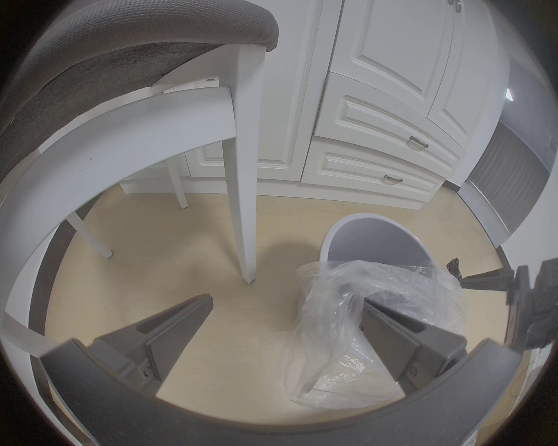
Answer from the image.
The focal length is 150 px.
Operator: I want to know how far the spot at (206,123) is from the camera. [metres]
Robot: Approx. 0.083 metres.
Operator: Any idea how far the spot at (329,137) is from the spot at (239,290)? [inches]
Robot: Approx. 19.5 inches.
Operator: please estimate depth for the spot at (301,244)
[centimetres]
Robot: Approx. 46.8 centimetres.
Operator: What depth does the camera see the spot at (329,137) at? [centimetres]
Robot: Approx. 40.2 centimetres.
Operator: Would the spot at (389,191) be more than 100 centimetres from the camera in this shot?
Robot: No.
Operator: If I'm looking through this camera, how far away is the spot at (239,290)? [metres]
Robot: Approx. 0.351 metres.
